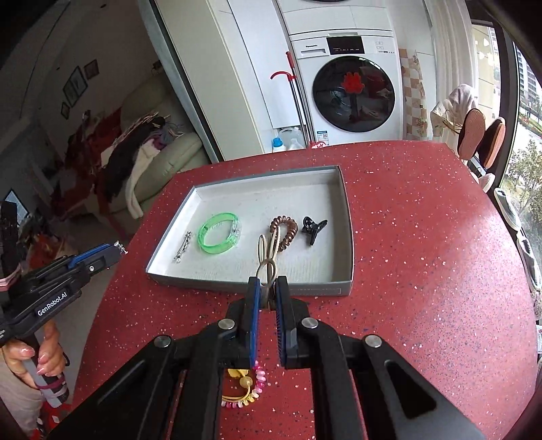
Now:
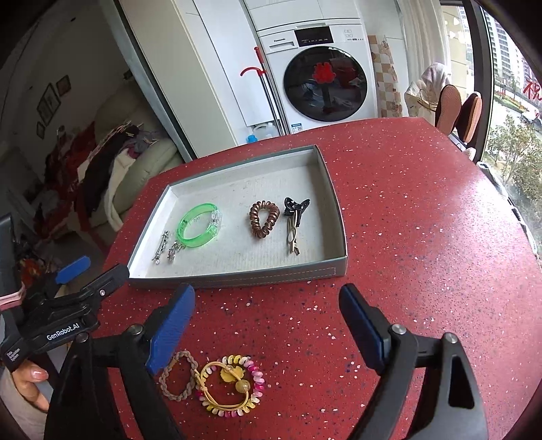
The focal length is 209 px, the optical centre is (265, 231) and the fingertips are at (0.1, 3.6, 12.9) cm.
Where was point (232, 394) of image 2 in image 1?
[235, 388]
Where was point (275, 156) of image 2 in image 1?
[299, 172]
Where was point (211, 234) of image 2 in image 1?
[230, 243]
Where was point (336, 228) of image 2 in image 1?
[347, 250]
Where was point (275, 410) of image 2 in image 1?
[271, 405]
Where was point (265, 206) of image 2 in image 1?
[285, 221]
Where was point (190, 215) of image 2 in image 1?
[212, 222]
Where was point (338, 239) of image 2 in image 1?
[347, 261]
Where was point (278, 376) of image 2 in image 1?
[278, 377]
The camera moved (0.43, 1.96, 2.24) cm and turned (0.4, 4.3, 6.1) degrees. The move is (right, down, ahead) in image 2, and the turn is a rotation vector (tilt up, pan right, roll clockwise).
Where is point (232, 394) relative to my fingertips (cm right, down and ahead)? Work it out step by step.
Match in image 1: (235, 388)
Lens distortion: too large to triangulate
Estimated depth ≈ 15.0 cm
Right of the camera ≈ -3.1 cm
Down from the camera ≈ 15.4 cm
From the fingertips = (right, down, depth) − fingertips = (-3.1, 15.4, 15.0) − (0.1, 3.6, 12.9) = (-3.2, 11.8, 2.1) cm
Between the fingers? no
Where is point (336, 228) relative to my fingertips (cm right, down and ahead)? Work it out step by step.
Match in image 1: (347, 250)
Lens distortion: too large to triangulate
Estimated depth ≈ 21.7 cm
Right of the camera ≈ 7.7 cm
Down from the camera ≈ -0.3 cm
From the fingertips = (right, down, depth) − fingertips = (7.7, -0.3, 21.7) − (0.1, 3.6, 12.9) = (7.6, -3.9, 8.8) cm
Between the fingers? no
